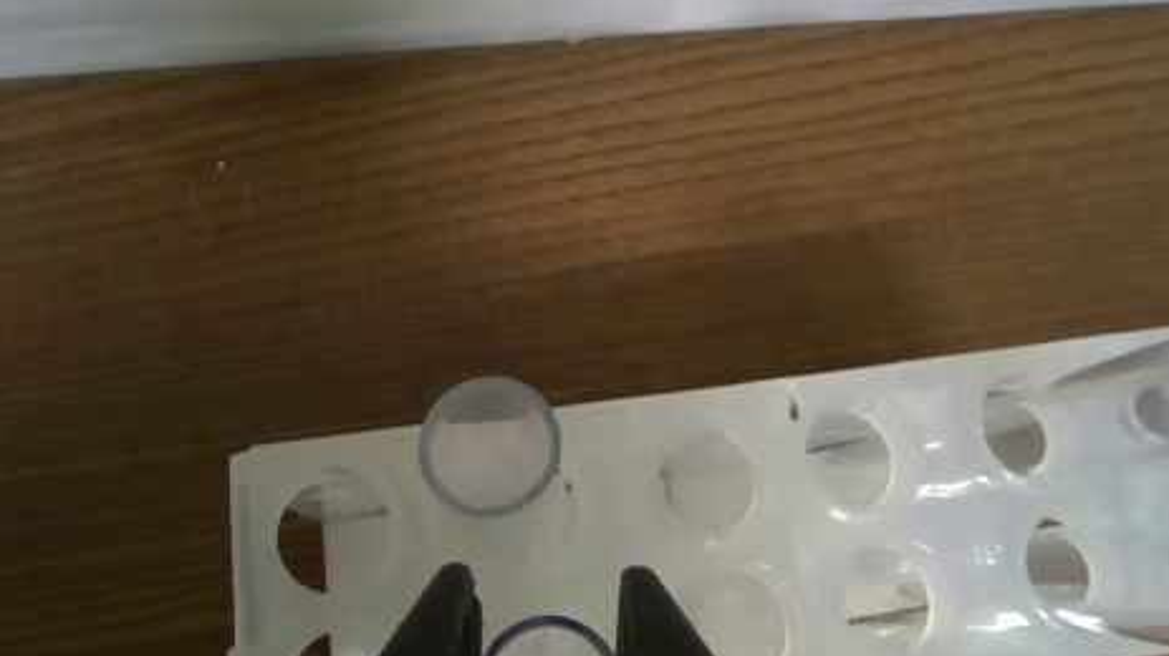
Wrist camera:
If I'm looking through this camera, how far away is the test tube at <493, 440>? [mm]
Around 135 millimetres.
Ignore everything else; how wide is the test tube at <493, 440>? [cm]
I'd estimate 2.2 centimetres.
